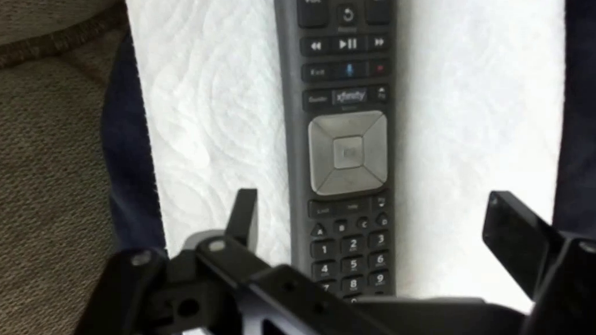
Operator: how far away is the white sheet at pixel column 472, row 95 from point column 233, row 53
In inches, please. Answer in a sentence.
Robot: The distance is about 4.1 inches.
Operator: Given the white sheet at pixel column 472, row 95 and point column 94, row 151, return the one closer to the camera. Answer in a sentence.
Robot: It's the white sheet at pixel column 472, row 95.
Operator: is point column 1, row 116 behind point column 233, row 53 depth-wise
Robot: Yes.
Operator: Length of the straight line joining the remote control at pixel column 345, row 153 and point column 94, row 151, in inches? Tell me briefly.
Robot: Approximately 6.3 inches.
